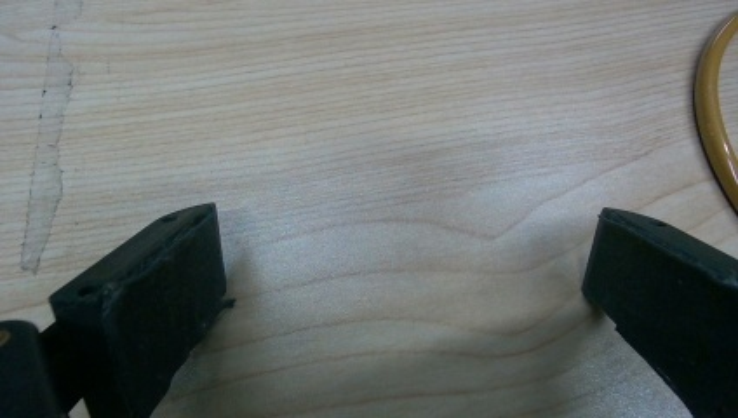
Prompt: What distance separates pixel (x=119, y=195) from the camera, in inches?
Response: roughly 5.0 in

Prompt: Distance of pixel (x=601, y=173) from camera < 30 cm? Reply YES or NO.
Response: YES

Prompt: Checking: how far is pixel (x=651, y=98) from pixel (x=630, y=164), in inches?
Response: roughly 1.3 in

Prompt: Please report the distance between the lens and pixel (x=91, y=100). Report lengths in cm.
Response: roughly 14.4 cm

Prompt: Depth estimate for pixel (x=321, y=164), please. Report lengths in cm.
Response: roughly 13.1 cm

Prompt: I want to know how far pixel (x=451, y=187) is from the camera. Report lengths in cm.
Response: roughly 12.7 cm

